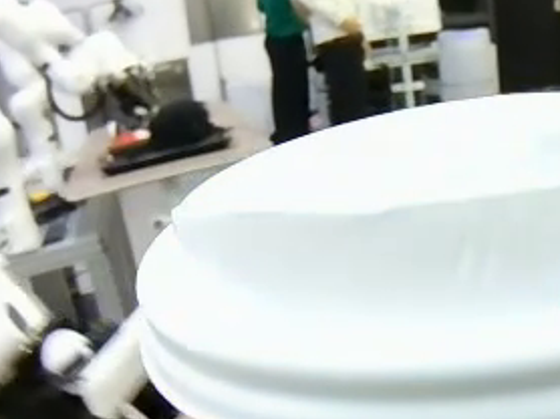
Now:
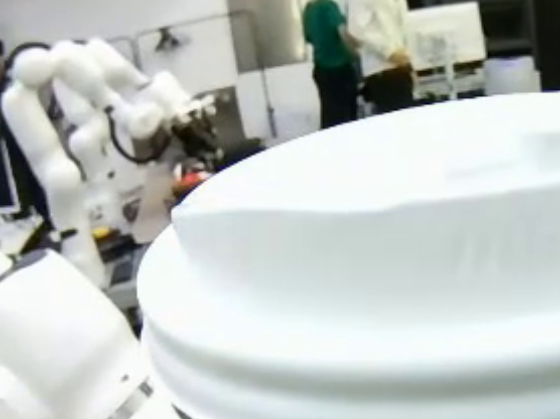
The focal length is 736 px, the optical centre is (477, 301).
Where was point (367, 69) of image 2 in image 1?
[318, 38]
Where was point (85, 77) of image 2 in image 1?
[20, 32]
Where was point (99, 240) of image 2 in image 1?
[35, 203]
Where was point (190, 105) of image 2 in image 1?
[127, 62]
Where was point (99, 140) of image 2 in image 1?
[39, 101]
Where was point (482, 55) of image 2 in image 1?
[437, 26]
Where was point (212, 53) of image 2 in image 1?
[165, 24]
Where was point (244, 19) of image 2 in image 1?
out of view
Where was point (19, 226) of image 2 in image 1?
out of view
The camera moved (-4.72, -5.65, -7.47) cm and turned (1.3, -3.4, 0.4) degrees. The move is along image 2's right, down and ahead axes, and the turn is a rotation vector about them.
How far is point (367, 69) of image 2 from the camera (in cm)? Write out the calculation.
Same point in image 1: (318, 38)
Lens distortion: too large to triangulate
Estimated depth: about 412.4 cm
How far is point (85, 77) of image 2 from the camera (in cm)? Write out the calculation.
Same point in image 1: (20, 32)
Lens distortion: too large to triangulate
Estimated depth: about 188.9 cm
